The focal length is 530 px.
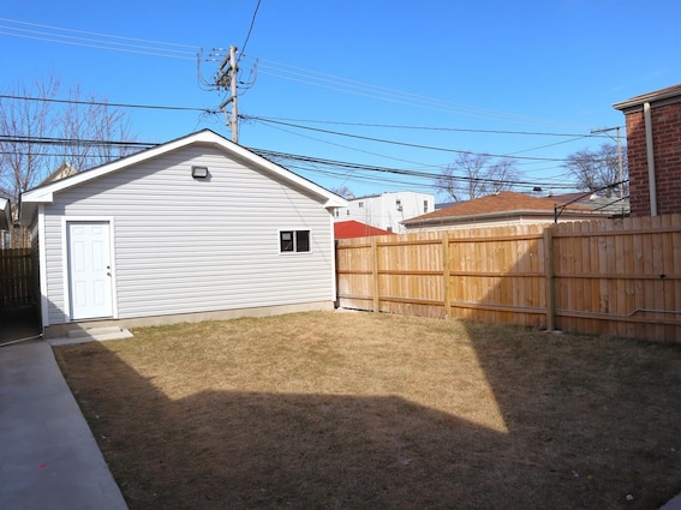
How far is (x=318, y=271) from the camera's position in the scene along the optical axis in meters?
13.9

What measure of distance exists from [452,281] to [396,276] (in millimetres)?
1742

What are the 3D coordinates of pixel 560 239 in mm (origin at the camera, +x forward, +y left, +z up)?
(8919, -3756, 267)

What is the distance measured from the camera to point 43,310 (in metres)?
10.4

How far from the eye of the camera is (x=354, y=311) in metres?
13.5

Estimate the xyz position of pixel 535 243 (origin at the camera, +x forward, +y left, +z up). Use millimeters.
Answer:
(9271, -3452, 213)

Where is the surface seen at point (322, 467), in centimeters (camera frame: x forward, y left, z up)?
(397, 13, -159)

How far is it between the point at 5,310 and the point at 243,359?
11.5 m

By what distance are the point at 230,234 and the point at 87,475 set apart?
29.8 feet

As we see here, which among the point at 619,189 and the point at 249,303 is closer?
the point at 249,303

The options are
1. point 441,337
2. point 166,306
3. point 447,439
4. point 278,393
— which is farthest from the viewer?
point 166,306

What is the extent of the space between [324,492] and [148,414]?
2.64 metres

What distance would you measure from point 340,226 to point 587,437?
1088 inches

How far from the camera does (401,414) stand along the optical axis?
519 cm

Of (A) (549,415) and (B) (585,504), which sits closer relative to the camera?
(B) (585,504)

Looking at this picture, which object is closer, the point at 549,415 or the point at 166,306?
the point at 549,415

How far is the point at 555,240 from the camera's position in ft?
29.4

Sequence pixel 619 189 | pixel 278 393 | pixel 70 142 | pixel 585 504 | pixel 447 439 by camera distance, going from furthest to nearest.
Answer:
pixel 619 189, pixel 70 142, pixel 278 393, pixel 447 439, pixel 585 504

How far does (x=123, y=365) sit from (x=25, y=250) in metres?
10.5

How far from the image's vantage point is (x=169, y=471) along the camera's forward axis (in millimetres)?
3994

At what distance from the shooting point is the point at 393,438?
453 cm

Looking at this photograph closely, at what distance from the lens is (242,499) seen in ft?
11.4

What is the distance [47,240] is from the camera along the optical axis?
10.5m
